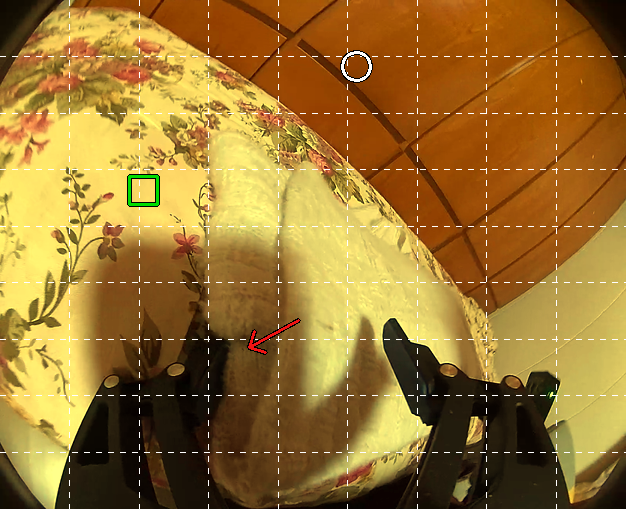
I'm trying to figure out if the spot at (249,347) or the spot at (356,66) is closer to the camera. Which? the spot at (249,347)
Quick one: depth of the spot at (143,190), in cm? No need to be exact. about 10 cm
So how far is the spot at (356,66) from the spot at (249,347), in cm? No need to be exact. about 58 cm
